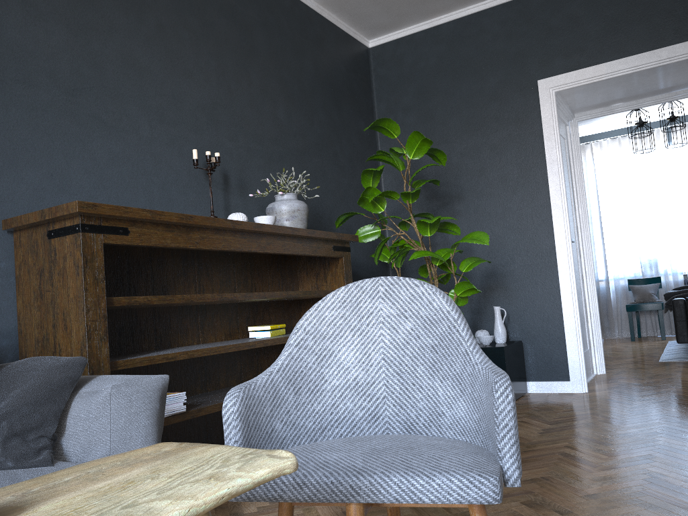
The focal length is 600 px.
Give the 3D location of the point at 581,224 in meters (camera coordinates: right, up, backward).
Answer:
(2.03, 0.37, -5.09)

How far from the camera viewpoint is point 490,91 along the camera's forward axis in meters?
4.59

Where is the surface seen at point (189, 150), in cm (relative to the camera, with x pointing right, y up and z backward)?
(-82, 62, -314)

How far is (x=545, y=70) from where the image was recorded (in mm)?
4382

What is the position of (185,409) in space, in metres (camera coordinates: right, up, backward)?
(-0.63, -0.57, -2.39)

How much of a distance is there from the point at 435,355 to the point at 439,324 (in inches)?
3.1

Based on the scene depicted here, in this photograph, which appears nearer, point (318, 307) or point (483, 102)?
point (318, 307)

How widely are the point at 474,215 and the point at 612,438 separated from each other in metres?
2.17

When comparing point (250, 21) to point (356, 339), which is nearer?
point (356, 339)

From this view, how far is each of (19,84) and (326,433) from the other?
1895 millimetres

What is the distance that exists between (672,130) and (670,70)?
9.47 ft

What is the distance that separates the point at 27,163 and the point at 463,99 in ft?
11.0

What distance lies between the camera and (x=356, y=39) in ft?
16.3

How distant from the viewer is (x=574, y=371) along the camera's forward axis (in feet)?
13.8

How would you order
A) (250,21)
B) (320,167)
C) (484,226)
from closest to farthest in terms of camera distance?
(250,21)
(320,167)
(484,226)

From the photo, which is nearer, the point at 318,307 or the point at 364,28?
the point at 318,307

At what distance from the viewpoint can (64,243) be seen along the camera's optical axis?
6.88ft

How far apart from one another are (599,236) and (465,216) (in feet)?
15.1

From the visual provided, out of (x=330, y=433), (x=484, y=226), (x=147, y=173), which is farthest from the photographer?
(x=484, y=226)

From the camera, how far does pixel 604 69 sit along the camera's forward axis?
4.14 metres

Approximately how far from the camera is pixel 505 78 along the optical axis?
14.9 ft

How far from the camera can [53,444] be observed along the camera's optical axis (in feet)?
5.05

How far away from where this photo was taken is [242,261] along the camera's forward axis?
3347 mm
